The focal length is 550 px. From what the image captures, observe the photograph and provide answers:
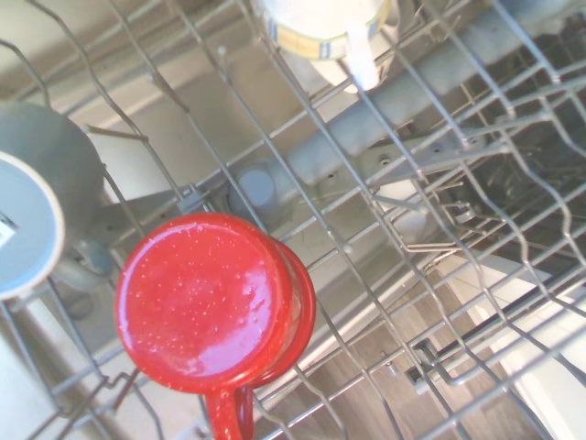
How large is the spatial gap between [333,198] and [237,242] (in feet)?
0.447

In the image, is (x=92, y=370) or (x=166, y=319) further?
(x=92, y=370)

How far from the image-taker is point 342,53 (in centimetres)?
30.7

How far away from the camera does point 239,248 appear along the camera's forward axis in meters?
0.243

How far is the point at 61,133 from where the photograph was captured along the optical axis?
30.1cm

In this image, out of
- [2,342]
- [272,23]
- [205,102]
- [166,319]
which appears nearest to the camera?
[166,319]

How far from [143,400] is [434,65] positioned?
284 millimetres

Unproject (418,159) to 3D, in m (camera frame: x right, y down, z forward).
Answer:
(0.077, -0.041, 0.357)

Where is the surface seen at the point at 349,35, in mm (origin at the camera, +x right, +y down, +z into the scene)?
(25, -99, 290)

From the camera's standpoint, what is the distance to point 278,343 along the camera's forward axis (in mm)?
241

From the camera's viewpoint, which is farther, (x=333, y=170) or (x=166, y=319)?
(x=333, y=170)

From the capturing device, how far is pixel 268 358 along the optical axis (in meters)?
0.238

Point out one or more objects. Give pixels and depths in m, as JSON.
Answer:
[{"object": "mug", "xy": [215, 303], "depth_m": 0.240}]

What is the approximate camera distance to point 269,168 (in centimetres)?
34.5

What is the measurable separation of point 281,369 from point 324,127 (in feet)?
0.488

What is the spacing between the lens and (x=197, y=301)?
0.241 meters

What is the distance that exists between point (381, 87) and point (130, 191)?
37.0 cm

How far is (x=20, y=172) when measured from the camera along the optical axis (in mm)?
248
